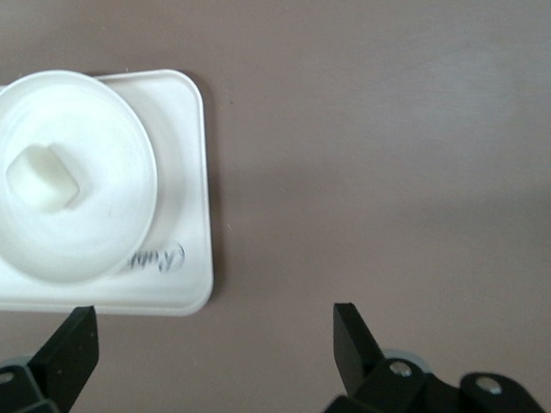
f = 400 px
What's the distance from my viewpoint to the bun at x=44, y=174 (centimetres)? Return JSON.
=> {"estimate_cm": 35.5}
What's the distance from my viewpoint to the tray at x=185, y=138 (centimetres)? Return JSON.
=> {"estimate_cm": 35.7}
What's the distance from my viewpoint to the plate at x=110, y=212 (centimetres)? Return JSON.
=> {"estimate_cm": 37.3}
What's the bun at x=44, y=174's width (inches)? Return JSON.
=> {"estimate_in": 2.4}
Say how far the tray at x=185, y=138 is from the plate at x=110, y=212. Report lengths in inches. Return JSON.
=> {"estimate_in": 3.9}
